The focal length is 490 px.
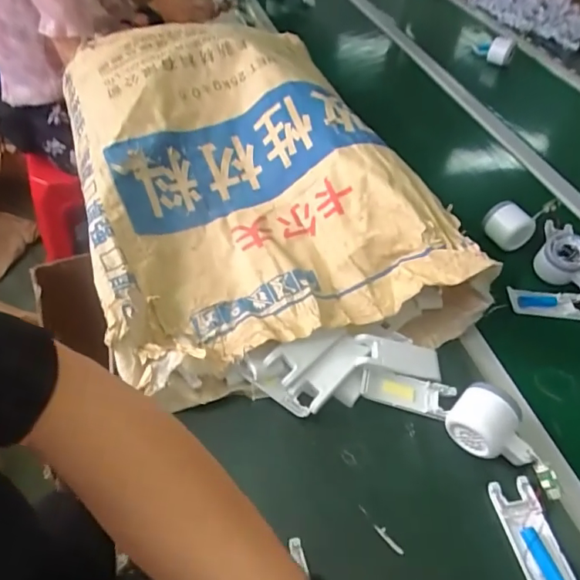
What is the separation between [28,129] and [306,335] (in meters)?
1.158

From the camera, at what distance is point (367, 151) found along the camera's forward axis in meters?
0.637

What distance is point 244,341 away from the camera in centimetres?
53.5

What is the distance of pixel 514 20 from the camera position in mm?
1591

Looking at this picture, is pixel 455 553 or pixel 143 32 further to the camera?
pixel 143 32

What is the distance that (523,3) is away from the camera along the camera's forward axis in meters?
1.558

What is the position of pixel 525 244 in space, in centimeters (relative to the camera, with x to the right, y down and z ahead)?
(36.6, -7.1, 76.0)

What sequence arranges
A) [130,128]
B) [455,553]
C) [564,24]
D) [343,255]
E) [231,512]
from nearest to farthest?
[231,512] → [455,553] → [343,255] → [130,128] → [564,24]

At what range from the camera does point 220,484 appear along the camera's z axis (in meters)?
0.293

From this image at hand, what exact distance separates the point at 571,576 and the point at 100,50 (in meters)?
1.013

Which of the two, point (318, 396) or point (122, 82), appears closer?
point (318, 396)

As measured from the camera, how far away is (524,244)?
75.8 centimetres

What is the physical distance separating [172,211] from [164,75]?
0.239 metres

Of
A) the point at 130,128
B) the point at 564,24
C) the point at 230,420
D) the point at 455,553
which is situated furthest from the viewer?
the point at 564,24

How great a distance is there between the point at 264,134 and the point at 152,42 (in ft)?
1.026

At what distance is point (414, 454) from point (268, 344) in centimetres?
19.0

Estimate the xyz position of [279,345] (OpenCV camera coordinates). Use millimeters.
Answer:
(-11, 61, 535)

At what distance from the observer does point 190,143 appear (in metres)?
0.731

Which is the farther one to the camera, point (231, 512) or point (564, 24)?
point (564, 24)

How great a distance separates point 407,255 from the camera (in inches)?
22.95

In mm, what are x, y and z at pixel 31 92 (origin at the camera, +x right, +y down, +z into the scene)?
(-638, -486, 1209)

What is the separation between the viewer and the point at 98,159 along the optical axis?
684 millimetres

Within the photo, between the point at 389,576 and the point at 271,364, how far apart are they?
0.227 meters
